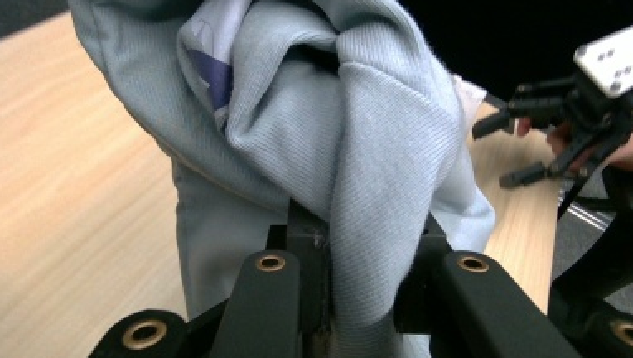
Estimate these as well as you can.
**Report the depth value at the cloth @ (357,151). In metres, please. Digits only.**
0.077

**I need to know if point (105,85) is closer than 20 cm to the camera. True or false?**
false

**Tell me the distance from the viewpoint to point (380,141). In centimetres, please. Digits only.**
7.7

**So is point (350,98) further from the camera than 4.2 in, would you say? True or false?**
false

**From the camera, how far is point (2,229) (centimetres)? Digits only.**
26.9

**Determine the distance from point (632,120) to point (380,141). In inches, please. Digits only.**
14.2

